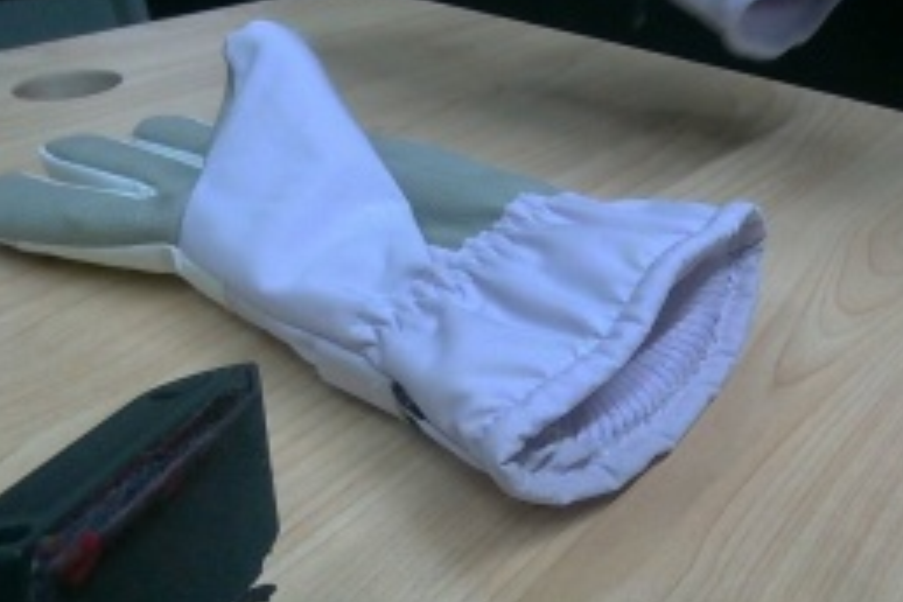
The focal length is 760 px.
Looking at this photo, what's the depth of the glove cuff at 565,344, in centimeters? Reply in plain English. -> About 16.3 centimeters.
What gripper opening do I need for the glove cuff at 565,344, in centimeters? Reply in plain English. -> About 7.1 centimeters, judging by the image.
